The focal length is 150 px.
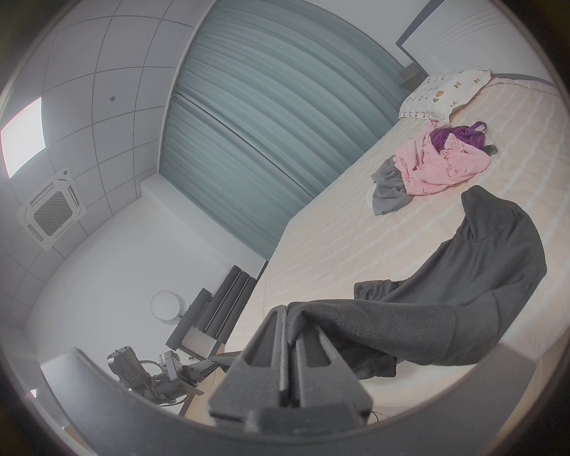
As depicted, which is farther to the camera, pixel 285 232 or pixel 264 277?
pixel 285 232

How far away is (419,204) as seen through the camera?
0.366 m

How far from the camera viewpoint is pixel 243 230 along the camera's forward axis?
2.666 meters

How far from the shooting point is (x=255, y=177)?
1.941 m

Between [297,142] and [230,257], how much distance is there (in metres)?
2.105

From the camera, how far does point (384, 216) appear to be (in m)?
0.481

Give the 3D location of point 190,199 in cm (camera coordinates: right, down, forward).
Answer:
(-179.9, -54.0, 263.3)

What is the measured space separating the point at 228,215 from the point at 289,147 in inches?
61.15

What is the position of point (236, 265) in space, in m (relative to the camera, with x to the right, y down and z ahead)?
(-0.845, 0.652, 2.589)

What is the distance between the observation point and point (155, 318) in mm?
1684

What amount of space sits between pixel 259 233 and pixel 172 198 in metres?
1.778

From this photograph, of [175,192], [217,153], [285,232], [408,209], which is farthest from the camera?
[175,192]

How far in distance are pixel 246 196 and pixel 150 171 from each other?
2081 mm

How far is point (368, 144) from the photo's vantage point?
1.306m

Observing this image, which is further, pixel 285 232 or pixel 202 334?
pixel 202 334

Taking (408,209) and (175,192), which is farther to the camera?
(175,192)

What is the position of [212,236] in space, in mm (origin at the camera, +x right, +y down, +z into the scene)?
(-1277, 150, 2577)

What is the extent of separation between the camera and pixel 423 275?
0.218 m

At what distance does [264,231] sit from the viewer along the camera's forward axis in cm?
251.4

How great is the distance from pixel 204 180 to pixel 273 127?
1425mm

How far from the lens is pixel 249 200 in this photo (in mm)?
2222

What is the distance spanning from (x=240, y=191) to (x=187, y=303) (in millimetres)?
1982

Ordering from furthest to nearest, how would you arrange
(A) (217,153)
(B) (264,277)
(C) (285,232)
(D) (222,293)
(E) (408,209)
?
(D) (222,293) → (A) (217,153) → (C) (285,232) → (B) (264,277) → (E) (408,209)
